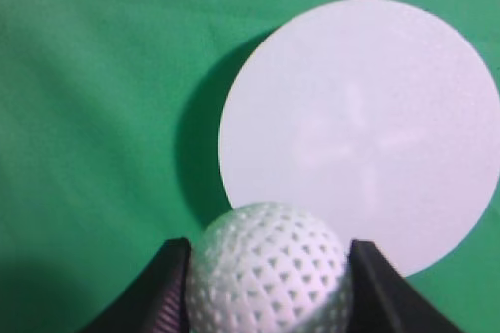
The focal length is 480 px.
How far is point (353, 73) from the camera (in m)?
0.200
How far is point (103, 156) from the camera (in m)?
0.219
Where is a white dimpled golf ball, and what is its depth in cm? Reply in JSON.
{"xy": [269, 291], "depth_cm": 9.6}
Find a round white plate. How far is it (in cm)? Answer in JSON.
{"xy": [364, 113], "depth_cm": 20.2}
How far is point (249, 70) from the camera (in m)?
0.199
